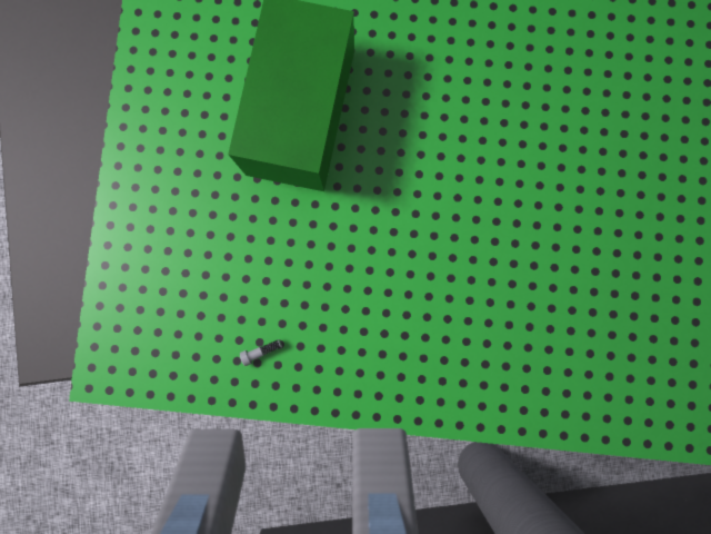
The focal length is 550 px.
The distance from the bolt at [259, 352] to the block at [293, 92] is 154 mm.
The distance between the lens and the spot at [186, 94] is 358 mm.
Judging by eye, the block at [293, 92] is 307 mm from the camera.
Depth-wise, of the spot at [564, 478] and the bolt at [259, 352], the nearer is the bolt at [259, 352].
The spot at [118, 300] sits 348 mm from the camera.
Between the spot at [41, 436] and the spot at [328, 346], the lens is nearest to the spot at [328, 346].
In this image, the depth of the spot at [349, 476] is roughly 1026 mm.
The camera sees the spot at [511, 434] at a depth of 340 mm.
